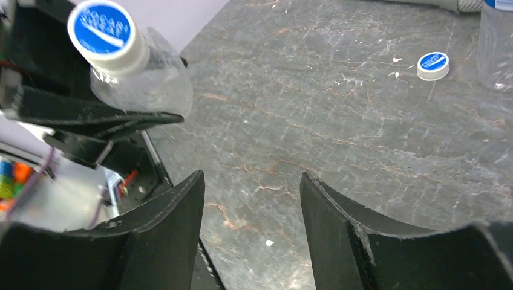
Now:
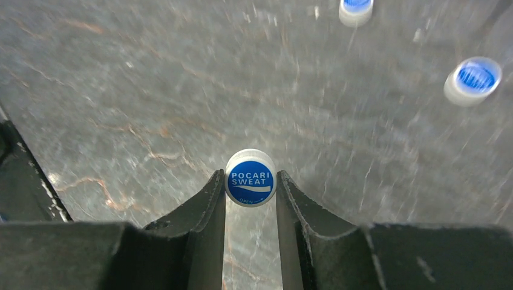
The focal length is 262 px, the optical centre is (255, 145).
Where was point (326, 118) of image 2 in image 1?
[410, 157]
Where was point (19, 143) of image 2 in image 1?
[166, 177]
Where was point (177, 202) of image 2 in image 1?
[280, 224]
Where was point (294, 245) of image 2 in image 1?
on the gripper
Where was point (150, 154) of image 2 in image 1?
[259, 186]
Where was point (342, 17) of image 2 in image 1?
[420, 74]
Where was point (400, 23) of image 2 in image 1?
[478, 76]
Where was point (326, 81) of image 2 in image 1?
[409, 127]
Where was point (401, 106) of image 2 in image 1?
[486, 145]
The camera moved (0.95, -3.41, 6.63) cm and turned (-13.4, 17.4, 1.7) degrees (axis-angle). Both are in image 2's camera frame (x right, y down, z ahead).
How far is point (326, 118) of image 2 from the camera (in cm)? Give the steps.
In image 1: (410, 157)
Lens distortion: small
Without the rotation = (410, 157) rotated by (13.4, -17.4, -1.7) degrees = (317, 94)
Shift in y = 94 - 118 = -24 px
Pixels from centre = 94 - 145 = -51 px
Depth = (focal length * move down - pixels from centre * move ahead) / shift = (262 * (-3.41) - (-51) * 6.63) / (-24) = (-893.42 - (-338.13)) / (-24) = -555.29 / (-24) = 23.1 cm
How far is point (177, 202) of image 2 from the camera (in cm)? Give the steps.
In image 1: (280, 224)
Lens distortion: small
Without the rotation = (280, 224) rotated by (13.4, -17.4, -1.7) degrees = (201, 161)
Shift in y = 161 - 202 = -41 px
Pixels from centre = 161 - 145 = 16 px
Depth = (focal length * move down - pixels from centre * move ahead) / shift = (262 * (-3.41) - 16 * 6.63) / (-41) = (-893.42 - 106.08) / (-41) = -999.5 / (-41) = 24.4 cm
